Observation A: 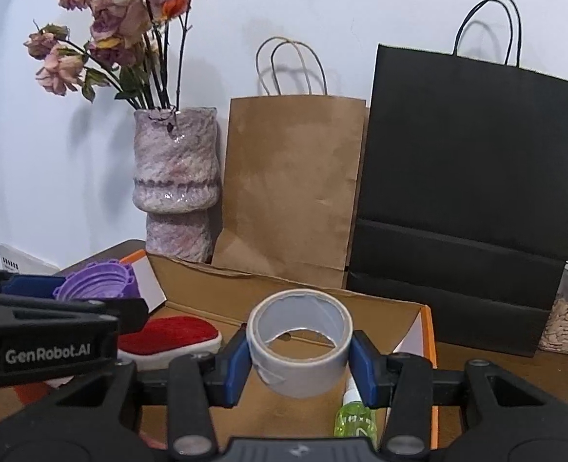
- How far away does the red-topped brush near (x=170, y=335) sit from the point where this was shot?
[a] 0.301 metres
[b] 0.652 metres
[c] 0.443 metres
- [a]
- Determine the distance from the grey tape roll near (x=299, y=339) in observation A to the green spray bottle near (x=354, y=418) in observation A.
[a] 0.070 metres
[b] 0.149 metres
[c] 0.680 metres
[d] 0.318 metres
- [b]
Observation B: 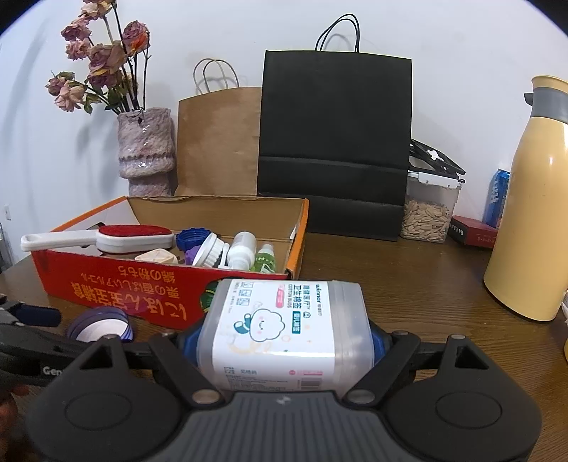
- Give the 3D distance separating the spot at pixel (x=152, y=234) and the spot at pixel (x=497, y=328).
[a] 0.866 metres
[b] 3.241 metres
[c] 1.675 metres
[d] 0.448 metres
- [d]
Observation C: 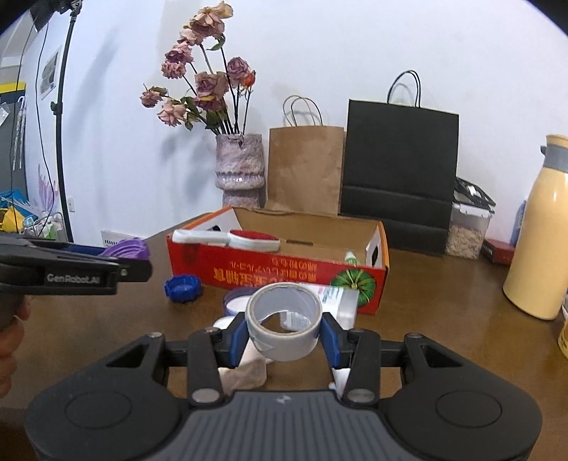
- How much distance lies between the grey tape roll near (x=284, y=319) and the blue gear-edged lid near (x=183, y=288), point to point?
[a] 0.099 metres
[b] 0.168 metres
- [b]
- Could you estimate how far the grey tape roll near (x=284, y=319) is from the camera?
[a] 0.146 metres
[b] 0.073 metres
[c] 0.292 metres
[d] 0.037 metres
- [c]
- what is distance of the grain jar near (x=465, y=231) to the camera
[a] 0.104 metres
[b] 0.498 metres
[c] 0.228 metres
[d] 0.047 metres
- [b]
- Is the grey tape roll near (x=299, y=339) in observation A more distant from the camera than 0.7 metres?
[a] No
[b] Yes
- [a]
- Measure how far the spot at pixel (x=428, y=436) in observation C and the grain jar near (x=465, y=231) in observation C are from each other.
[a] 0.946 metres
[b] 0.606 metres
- [b]
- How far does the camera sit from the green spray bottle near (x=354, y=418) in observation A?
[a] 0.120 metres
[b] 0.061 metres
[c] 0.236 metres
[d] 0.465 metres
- [c]
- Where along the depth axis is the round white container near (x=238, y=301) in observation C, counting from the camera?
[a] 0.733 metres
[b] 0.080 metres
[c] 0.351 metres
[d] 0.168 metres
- [c]
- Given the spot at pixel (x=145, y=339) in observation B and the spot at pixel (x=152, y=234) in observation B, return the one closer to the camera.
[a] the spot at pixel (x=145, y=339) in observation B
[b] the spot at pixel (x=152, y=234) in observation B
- [a]
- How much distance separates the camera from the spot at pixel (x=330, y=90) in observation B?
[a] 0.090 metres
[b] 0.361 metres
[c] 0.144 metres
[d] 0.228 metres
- [b]
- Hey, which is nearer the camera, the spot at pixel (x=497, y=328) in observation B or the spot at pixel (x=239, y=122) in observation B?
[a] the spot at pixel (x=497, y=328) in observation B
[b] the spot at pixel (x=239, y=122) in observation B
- [a]
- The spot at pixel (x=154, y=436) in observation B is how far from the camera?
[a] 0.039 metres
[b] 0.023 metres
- [a]
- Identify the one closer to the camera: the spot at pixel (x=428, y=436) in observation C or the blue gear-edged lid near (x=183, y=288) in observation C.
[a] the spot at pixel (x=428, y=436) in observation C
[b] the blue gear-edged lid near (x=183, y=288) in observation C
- [a]
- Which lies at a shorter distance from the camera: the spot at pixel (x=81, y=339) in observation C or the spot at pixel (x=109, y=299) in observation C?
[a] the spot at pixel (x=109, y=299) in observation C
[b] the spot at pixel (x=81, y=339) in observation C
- [b]
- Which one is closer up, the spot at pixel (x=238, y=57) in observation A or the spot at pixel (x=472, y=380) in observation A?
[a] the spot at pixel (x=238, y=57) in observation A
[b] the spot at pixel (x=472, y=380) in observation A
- [b]
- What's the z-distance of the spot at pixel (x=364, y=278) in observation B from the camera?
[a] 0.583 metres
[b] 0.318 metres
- [b]
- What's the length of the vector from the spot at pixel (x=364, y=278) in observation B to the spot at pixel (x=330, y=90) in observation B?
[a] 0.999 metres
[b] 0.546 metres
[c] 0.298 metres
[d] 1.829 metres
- [c]
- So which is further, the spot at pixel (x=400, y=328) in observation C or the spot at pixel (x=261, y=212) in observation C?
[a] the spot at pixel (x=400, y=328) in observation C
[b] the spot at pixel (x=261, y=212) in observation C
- [b]
